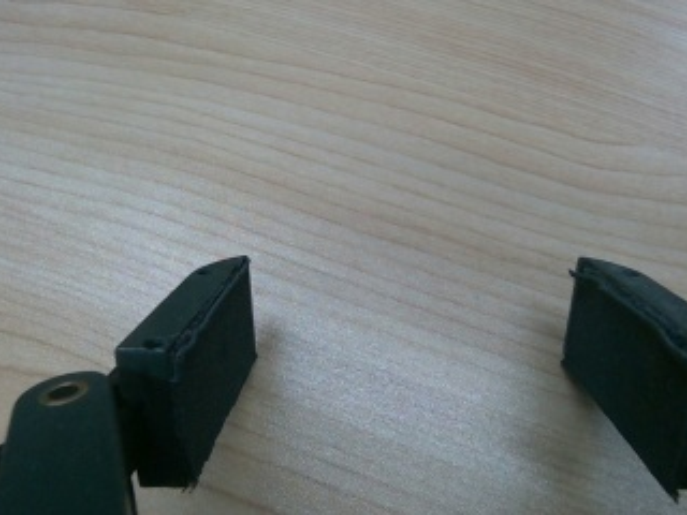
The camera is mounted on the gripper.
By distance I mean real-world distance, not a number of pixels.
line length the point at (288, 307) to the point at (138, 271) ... 3.9 cm
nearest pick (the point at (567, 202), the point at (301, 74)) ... The point at (567, 202)
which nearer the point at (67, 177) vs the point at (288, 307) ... The point at (288, 307)
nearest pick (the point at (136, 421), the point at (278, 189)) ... The point at (136, 421)
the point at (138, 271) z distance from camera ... 11.8 cm
